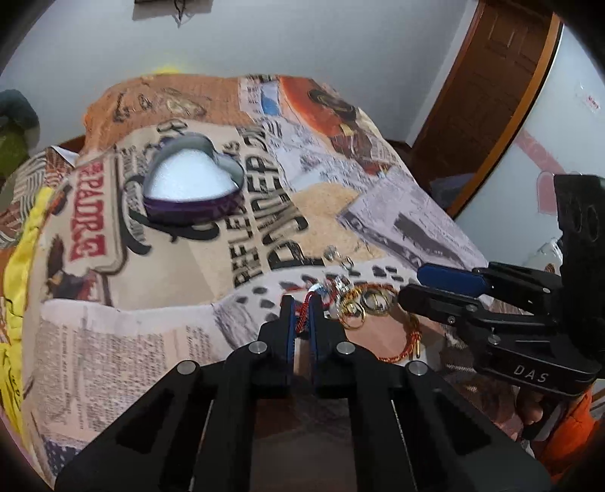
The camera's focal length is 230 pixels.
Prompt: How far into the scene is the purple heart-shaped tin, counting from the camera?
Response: 7.8 inches, roughly.

